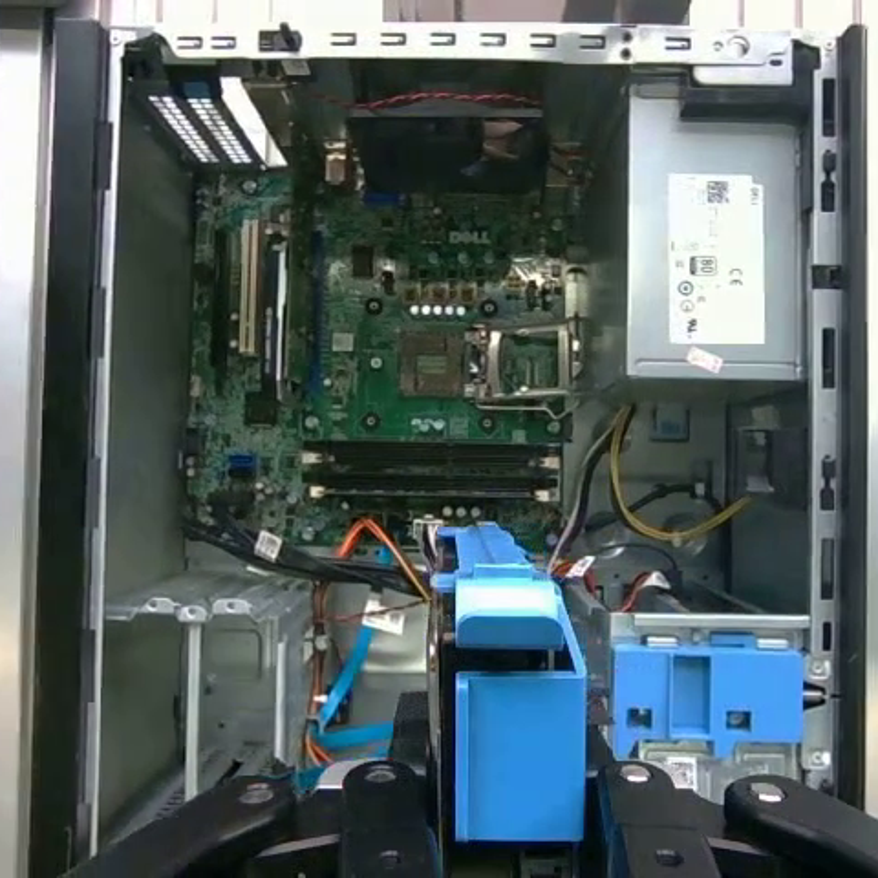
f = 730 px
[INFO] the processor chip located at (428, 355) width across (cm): 3.9
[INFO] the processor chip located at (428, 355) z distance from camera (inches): 18.5
